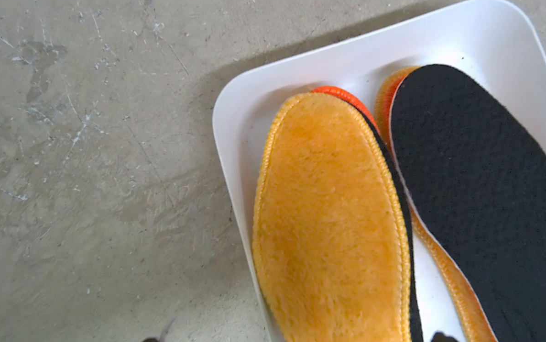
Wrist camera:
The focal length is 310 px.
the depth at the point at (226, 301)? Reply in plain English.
Measured from the camera, the point at (226, 301) is 19.5 centimetres away.
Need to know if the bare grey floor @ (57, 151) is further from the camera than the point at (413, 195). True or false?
True
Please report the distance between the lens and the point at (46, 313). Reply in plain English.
By my estimate, the point at (46, 313) is 20.5 centimetres from the camera.
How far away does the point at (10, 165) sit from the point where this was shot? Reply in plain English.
Seen from the camera, the point at (10, 165) lies at a depth of 22.4 centimetres.
